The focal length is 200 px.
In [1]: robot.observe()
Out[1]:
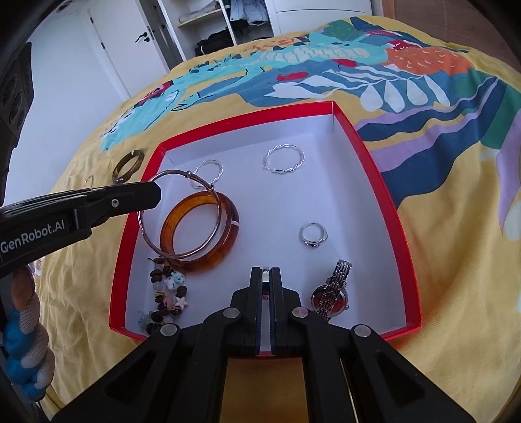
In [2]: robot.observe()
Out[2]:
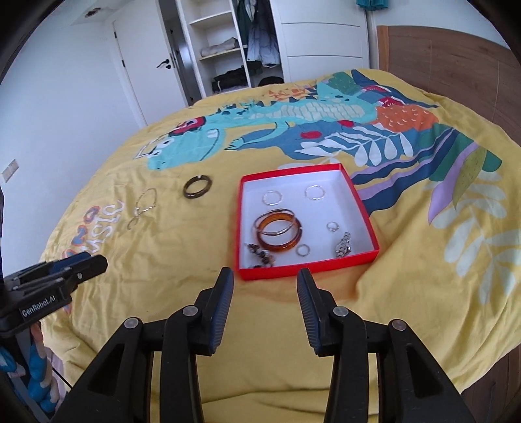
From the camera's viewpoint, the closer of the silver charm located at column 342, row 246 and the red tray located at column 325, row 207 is the silver charm.
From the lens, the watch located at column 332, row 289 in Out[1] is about 0.11 m away.
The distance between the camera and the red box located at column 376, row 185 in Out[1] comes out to 0.12 m.
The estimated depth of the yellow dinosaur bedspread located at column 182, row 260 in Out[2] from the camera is 0.33 m.
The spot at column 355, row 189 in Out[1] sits 0.15 m from the camera.
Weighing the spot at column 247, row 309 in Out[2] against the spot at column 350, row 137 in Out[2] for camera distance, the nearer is the spot at column 247, row 309 in Out[2].
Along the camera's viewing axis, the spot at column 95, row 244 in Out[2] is 0.39 m out.
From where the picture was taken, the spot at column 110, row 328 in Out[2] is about 0.24 m away.
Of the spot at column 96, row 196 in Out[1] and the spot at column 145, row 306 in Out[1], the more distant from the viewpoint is the spot at column 145, row 306 in Out[1].
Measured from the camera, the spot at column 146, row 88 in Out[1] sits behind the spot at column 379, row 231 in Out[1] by 0.71 m.
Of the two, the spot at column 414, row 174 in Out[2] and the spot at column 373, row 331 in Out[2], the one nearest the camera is the spot at column 373, row 331 in Out[2].
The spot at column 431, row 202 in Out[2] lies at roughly 0.28 m from the camera.
